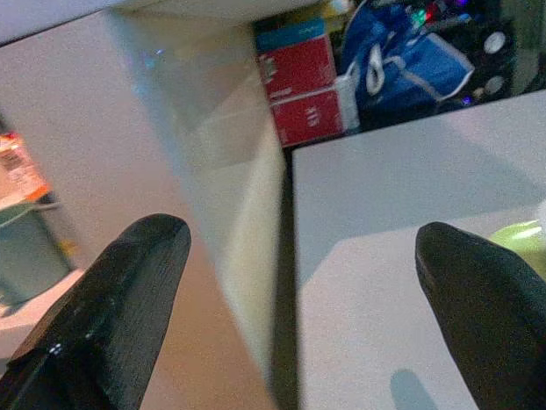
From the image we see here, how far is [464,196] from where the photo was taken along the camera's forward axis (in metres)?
0.426

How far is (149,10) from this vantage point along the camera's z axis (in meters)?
0.223

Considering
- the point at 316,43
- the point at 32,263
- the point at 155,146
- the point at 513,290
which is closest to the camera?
the point at 513,290

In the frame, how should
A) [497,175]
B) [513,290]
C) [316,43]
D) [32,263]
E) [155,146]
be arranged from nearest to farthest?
[513,290] → [155,146] → [32,263] → [497,175] → [316,43]

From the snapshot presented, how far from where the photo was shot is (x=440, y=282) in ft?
0.295

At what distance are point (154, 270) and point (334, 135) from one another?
28.98 inches

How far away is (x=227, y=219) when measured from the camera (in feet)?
1.014

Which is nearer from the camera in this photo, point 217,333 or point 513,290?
point 513,290

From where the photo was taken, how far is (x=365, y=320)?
305 millimetres

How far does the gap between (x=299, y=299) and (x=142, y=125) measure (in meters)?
0.223

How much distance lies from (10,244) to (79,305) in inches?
13.21

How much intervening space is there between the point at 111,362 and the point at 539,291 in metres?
0.077

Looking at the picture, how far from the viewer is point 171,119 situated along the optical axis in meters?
0.244

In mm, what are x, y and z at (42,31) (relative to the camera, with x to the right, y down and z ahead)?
(-125, -94, 193)

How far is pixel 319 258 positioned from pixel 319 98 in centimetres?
45.0

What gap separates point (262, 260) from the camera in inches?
15.45

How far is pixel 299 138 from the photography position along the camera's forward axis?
78.2cm

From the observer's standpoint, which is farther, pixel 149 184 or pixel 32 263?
pixel 32 263

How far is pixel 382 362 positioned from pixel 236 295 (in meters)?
0.121

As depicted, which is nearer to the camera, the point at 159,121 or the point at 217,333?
the point at 159,121

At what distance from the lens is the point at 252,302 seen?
0.323 m

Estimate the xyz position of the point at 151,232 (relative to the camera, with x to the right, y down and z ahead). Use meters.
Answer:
(-0.029, 0.006, 0.085)

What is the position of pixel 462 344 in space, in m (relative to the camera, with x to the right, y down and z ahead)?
(0.042, 0.031, 0.080)
